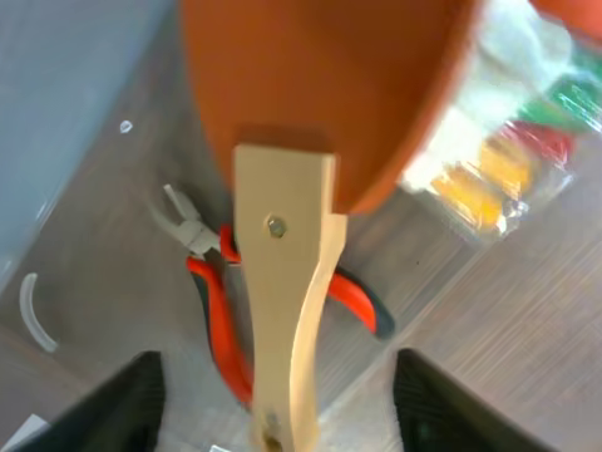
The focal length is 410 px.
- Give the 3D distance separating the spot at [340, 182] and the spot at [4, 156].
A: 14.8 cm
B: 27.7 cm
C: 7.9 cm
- A
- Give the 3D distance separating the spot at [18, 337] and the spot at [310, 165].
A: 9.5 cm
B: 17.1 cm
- B
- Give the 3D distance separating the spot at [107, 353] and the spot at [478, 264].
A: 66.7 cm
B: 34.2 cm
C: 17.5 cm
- C
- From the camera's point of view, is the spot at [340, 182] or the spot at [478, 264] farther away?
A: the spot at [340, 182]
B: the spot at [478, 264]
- B
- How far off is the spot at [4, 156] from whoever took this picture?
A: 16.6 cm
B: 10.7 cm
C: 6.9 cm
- A
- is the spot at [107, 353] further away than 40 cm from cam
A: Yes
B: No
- B
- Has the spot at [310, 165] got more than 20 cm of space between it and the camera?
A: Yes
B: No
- B
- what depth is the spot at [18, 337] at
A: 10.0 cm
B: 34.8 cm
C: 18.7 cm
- C
